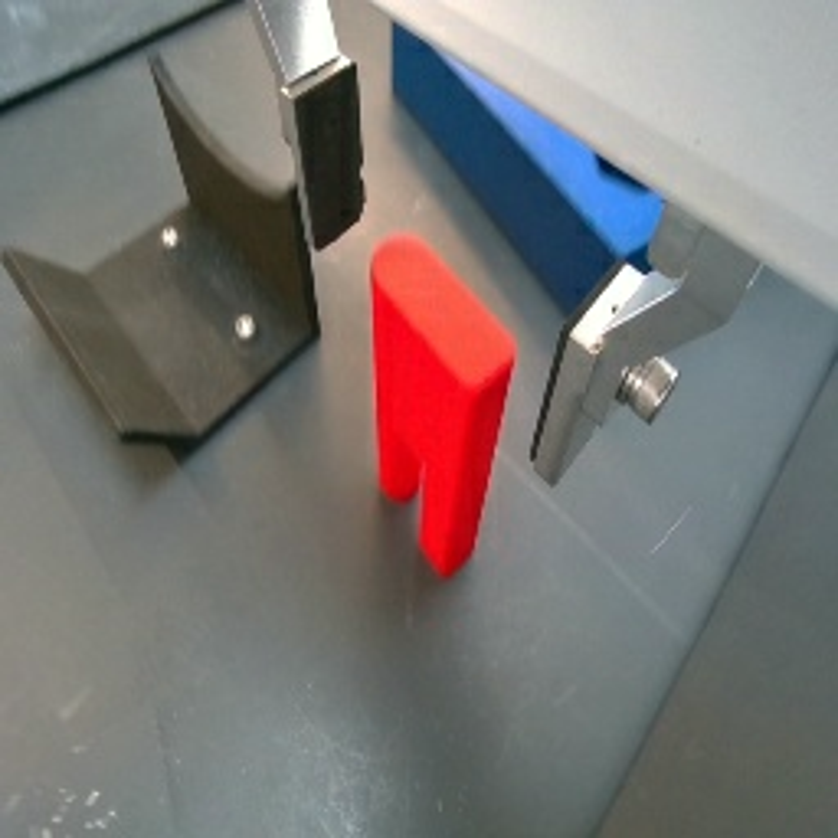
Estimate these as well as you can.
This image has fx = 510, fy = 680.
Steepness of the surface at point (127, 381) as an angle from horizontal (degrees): 50
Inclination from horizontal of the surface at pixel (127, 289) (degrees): 0
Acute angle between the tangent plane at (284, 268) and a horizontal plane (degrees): 89
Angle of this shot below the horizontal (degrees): 55
